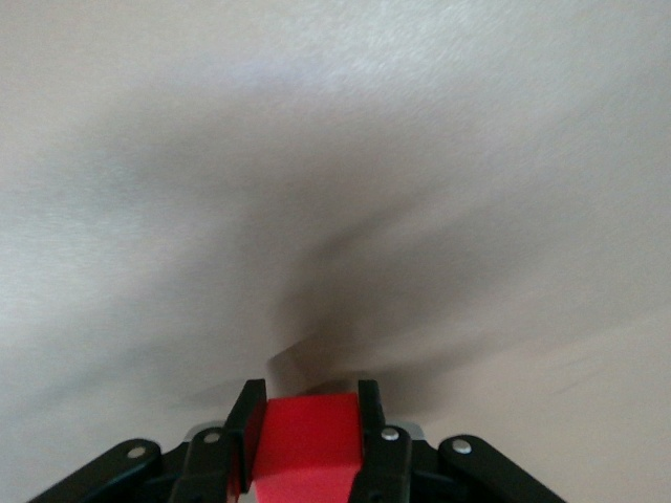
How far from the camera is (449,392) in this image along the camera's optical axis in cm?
16.5

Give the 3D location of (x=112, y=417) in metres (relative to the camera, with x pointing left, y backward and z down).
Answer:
(0.094, -0.167, 0.069)

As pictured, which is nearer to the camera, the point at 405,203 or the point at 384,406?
the point at 405,203

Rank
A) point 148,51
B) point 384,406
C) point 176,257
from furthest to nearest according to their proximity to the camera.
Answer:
point 384,406 → point 176,257 → point 148,51

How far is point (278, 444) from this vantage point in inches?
5.26

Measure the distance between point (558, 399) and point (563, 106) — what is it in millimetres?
116

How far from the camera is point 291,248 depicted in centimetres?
14.4

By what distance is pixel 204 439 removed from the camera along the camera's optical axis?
0.376 feet

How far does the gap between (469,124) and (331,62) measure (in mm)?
48

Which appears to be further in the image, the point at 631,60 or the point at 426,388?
the point at 426,388

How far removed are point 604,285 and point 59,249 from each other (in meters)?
0.199

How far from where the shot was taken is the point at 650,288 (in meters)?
0.151

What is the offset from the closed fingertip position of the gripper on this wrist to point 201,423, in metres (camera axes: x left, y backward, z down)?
(0.045, -0.003, 0.011)

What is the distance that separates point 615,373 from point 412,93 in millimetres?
138

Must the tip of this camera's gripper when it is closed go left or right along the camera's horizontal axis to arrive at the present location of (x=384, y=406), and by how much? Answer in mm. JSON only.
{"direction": "right", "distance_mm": 30}

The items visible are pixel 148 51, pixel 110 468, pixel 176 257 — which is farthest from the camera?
pixel 176 257

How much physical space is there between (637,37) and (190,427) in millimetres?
212

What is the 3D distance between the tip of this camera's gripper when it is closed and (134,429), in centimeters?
7.6

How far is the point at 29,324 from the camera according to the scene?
0.153 m

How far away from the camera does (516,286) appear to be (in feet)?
0.492

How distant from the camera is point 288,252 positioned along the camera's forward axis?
14.5cm

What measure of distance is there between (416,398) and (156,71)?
0.496ft

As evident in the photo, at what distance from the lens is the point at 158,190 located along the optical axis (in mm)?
136

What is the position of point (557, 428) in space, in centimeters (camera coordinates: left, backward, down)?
(-9.4, -17.2, 7.5)

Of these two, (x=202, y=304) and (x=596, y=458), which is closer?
(x=202, y=304)

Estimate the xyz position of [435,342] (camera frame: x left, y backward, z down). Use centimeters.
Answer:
(-3.8, -15.7, 3.5)

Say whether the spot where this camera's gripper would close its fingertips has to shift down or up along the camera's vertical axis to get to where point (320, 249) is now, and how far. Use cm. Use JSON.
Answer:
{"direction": "up", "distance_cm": 6.1}
